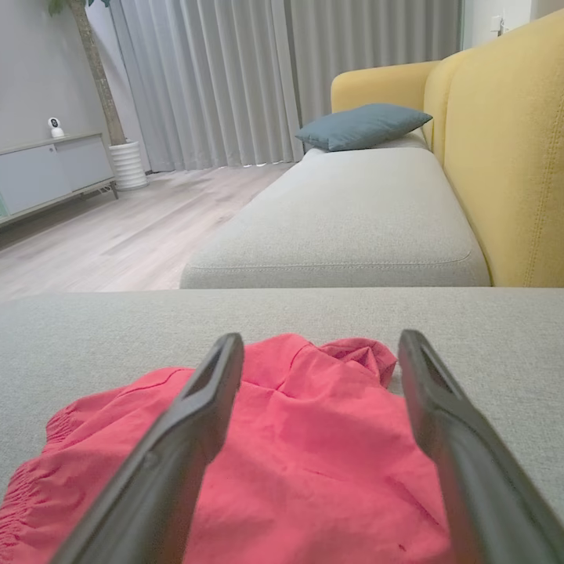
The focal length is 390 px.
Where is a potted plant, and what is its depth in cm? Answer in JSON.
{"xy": [124, 153], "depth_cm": 319.5}
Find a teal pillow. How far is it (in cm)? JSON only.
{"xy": [358, 128], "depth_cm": 160.6}
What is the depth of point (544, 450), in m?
0.239
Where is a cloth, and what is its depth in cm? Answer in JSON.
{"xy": [319, 490], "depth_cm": 19.0}
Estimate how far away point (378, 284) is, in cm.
63.7
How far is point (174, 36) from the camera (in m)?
3.387
